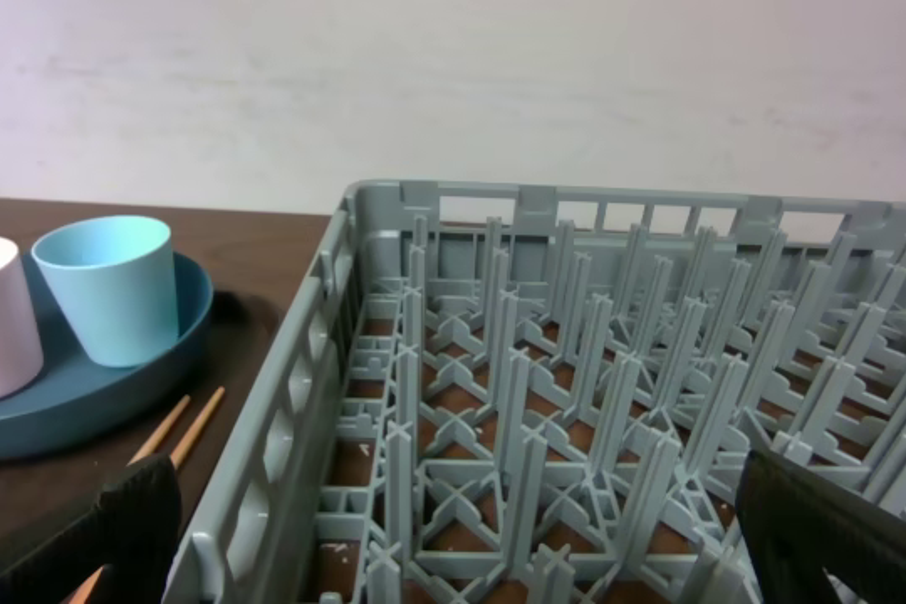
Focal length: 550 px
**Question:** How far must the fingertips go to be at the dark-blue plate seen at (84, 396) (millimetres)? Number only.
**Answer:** 269

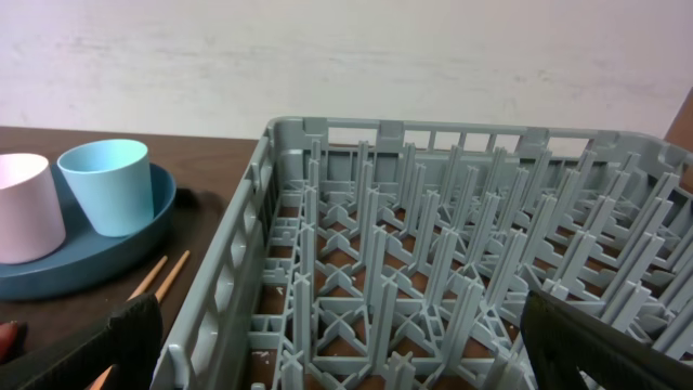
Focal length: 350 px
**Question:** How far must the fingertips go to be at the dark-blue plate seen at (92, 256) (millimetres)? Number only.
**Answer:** 267

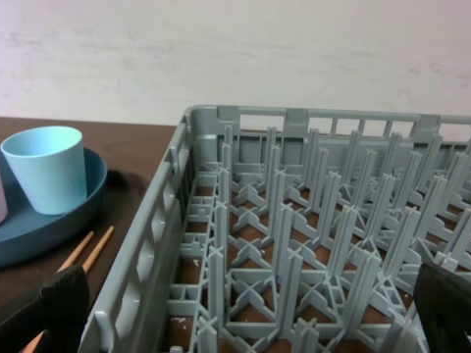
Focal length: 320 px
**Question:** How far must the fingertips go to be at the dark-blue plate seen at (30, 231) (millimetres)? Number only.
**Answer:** 269

